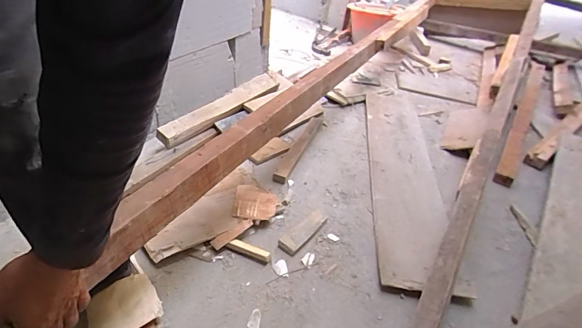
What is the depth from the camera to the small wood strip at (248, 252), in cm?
85.0
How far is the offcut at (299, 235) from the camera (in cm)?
92.5
